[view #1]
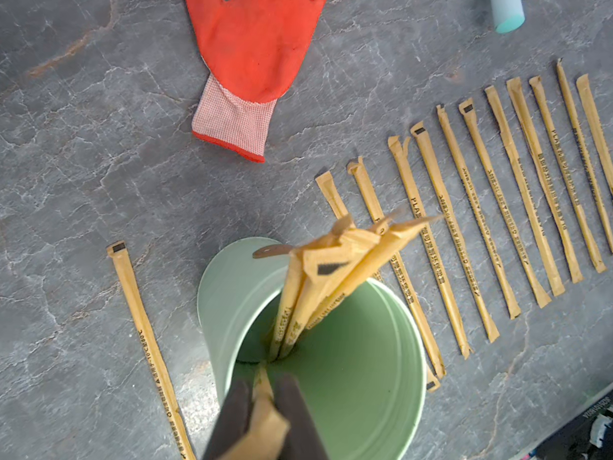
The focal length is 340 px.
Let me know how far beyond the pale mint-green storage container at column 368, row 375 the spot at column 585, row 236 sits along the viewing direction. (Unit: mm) 238 millimeters.
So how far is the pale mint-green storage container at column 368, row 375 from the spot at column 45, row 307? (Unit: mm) 245 millimeters.
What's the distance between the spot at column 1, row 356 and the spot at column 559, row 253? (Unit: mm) 573 millimeters.
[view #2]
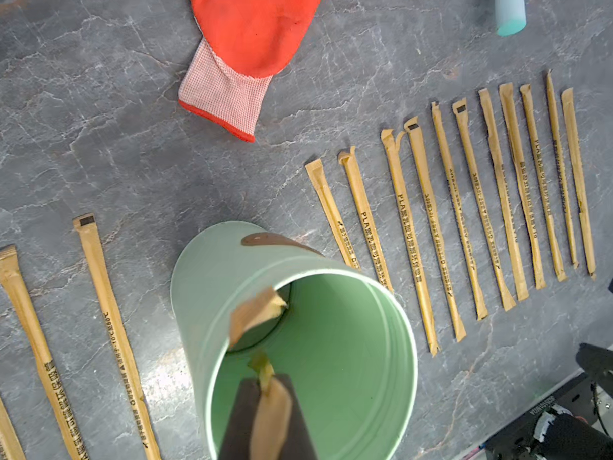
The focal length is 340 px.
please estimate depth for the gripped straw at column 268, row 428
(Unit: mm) 76 millimeters.
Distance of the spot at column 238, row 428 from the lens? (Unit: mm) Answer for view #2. 74 millimeters.
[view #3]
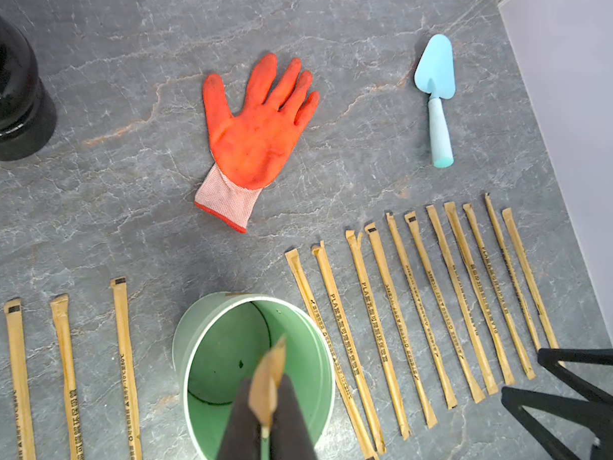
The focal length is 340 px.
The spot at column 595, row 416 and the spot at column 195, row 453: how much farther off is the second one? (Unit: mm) 89 millimeters.
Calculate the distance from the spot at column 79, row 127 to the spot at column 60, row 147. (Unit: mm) 28 millimeters.
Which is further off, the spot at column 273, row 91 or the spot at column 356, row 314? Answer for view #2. The spot at column 273, row 91.
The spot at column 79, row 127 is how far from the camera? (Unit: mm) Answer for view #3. 330 millimeters.
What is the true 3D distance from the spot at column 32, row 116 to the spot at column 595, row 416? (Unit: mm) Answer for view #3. 478 millimeters.
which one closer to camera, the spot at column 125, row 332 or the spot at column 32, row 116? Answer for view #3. The spot at column 32, row 116.
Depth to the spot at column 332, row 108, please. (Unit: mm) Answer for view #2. 313 millimeters.
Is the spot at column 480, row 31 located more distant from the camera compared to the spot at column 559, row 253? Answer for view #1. No.
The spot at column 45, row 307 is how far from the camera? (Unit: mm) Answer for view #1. 244 millimeters.
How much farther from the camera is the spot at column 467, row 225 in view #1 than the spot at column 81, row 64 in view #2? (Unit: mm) 183 millimeters.
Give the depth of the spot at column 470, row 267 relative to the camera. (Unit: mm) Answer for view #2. 414 millimeters.
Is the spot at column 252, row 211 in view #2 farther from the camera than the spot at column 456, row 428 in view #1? No.
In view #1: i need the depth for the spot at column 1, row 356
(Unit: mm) 235 millimeters.
